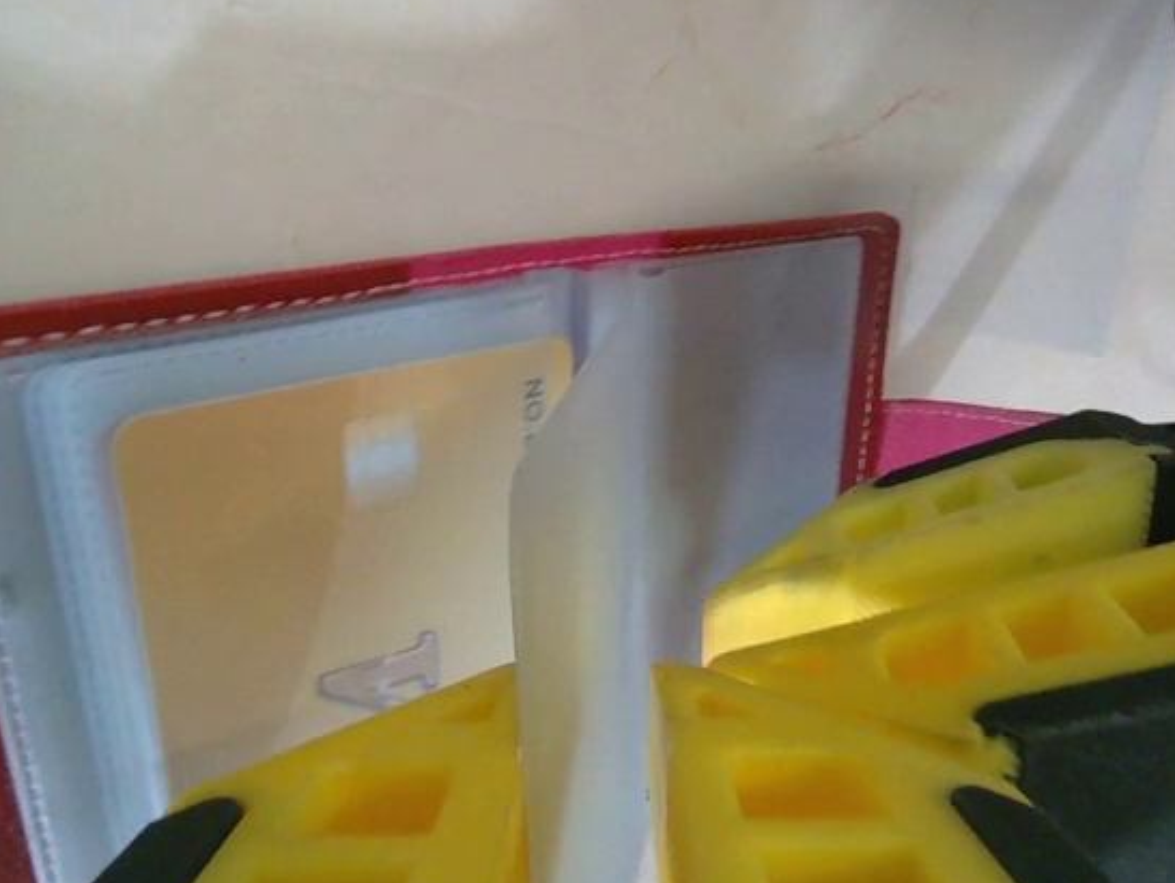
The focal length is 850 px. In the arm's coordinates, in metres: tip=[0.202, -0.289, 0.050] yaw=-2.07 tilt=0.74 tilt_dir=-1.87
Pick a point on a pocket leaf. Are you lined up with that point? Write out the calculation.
Pocket leaf: at (595, 457)
Going straight down, the gripper lands at: (482, 624)
Offset right in the image ~ 0.024 m
Offset up in the image ~ 0.015 m
Image right, in the arm's axes = (cos(yaw), sin(yaw)) = (cos(-2.07), sin(-2.07)) = (-0.479, -0.878)
Image up, in the arm's axes = (-sin(yaw), cos(yaw)) = (0.878, -0.479)
Move = offset right * image right + offset up * image up = 0.024 * (-0.479, -0.878) + 0.015 * (0.878, -0.479) = (0.002, -0.028) m
Target = tip + move = (0.202, -0.289) + (0.002, -0.028) = (0.204, -0.317) m
Distance to move = sqrt(0.002**2 + (-0.028)**2) = 0.028 m
Lined up (within 0.02 m)? 0.028 >= 0.02, so no
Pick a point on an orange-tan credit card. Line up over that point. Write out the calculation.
Orange-tan credit card: at (302, 545)
Going straight down, the gripper lands at: (482, 624)
Offset right in the image ~ -0.022 m
Offset up in the image ~ 0.019 m
Image right, in the arm's axes = (cos(yaw), sin(yaw)) = (cos(-2.07), sin(-2.07)) = (-0.479, -0.878)
Image up, in the arm's axes = (-sin(yaw), cos(yaw)) = (0.878, -0.479)
Move = offset right * image right + offset up * image up = -0.022 * (-0.479, -0.878) + 0.019 * (0.878, -0.479) = (0.027, 0.010) m
Target = tip + move = (0.202, -0.289) + (0.027, 0.010) = (0.229, -0.279) m
Distance to move = sqrt(0.027**2 + 0.010**2) = 0.029 m
Lined up already (within 0.02 m)? 0.029 >= 0.02, so no
